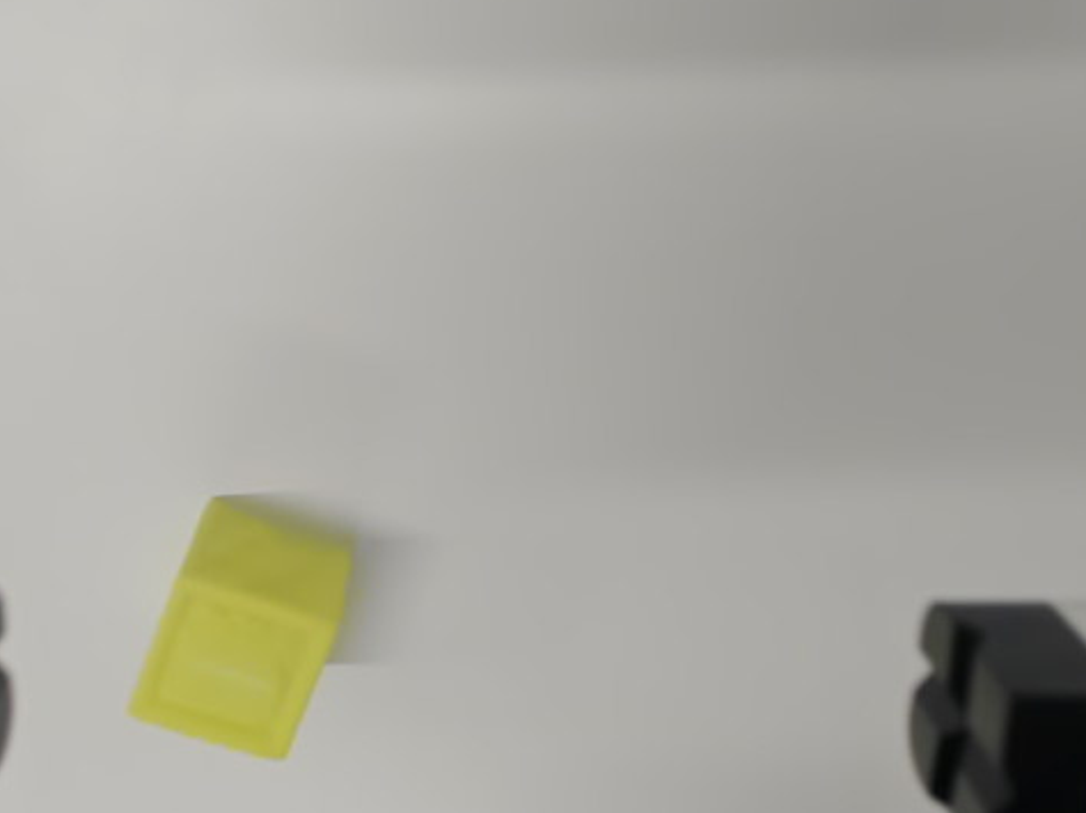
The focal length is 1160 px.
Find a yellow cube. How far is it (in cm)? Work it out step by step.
Pixel: (253, 617)
Opposite edges: (207, 738), (290, 518)
Span in pixels = √((290 − 207)² + (738 − 518)²) = 235 px
Physical span ≈ 7.9 cm
Distance = focal length × physical span ÷ span in pixels = 1160 × 7.9 ÷ 235 = 39.0 cm
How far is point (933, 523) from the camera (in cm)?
42.7
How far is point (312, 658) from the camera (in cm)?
38.3
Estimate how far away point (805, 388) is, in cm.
41.0
